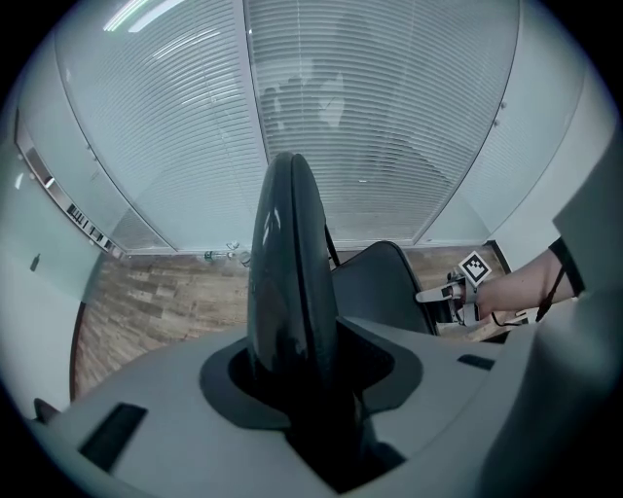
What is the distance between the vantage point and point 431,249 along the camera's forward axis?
117.2 cm

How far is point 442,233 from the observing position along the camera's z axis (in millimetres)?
1092

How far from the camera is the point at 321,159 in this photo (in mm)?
606

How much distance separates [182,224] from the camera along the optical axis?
0.857 metres

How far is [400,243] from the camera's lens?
3.786 ft

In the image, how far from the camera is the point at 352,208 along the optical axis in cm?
86.2

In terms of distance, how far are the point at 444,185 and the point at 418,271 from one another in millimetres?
689

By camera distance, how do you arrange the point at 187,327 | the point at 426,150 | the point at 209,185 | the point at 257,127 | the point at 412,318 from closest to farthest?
1. the point at 412,318
2. the point at 257,127
3. the point at 426,150
4. the point at 209,185
5. the point at 187,327

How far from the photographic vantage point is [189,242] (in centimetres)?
103.0

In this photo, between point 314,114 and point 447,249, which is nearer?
point 314,114

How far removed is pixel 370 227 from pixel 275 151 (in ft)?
2.531

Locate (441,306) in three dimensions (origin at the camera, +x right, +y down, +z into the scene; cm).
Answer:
(32.7, 14.8, 28.7)

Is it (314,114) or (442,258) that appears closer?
(314,114)

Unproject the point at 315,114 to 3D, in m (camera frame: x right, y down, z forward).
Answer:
(0.013, -0.516, 0.447)

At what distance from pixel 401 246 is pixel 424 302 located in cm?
101.9

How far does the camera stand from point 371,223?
3.194ft

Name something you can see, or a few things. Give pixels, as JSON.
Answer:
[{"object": "seat", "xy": [379, 286]}, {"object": "backrest", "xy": [287, 262]}]

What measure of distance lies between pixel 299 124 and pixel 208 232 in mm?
939
